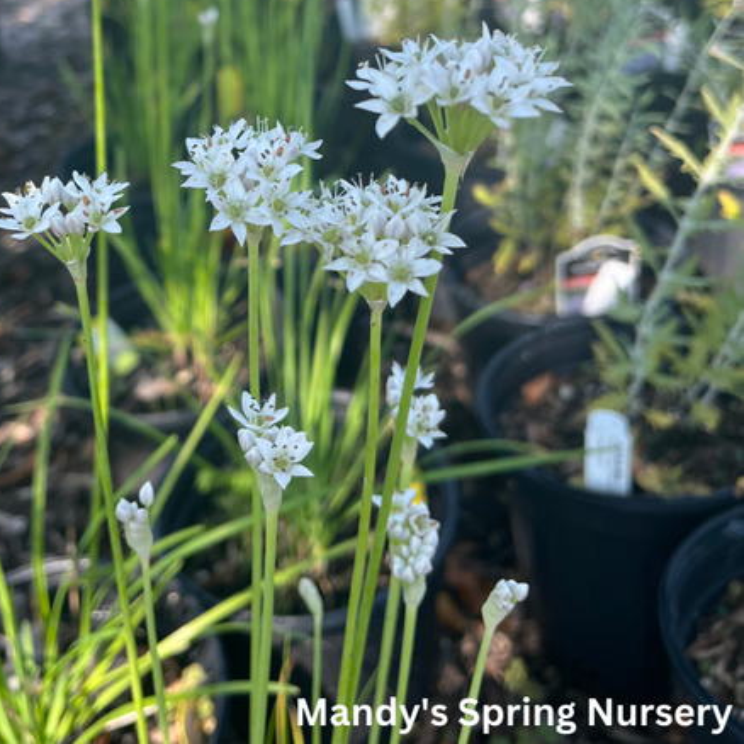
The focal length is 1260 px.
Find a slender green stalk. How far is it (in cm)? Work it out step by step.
Pixel: (389, 479)
Opposite edges: (338, 739), (450, 169)
Apparent size = √((450 − 338)² + (739 − 169)²) = 581 px
Real size ≈ 15.5 cm
Distance = focal length × real size ÷ apparent size = 1260 × 15.5 ÷ 581 = 33.6 cm
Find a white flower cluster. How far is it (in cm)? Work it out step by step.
Pixel: (459, 78)
Opposite edges: (349, 84), (563, 78)
Apparent size = √((563 − 349)² + (84 − 78)²) = 214 px
Real size ≈ 5.5 cm
Distance = focal length × real size ÷ apparent size = 1260 × 5.5 ÷ 214 = 32.4 cm
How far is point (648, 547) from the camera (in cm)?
55.2
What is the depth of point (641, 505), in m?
0.540
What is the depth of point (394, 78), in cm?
33.4
